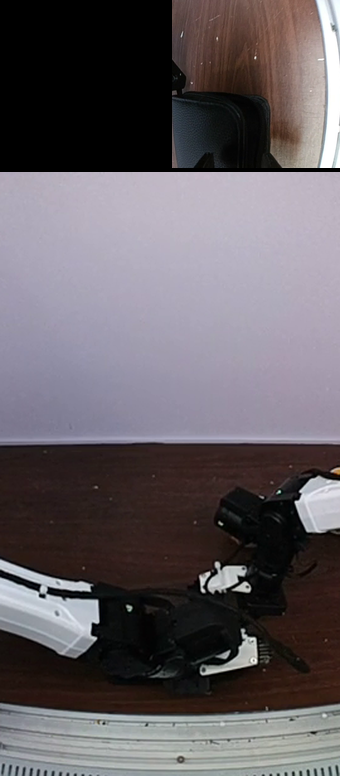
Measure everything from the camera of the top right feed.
| the black case @ column 211, row 128 distance (gripper tips) | 3.5cm. |
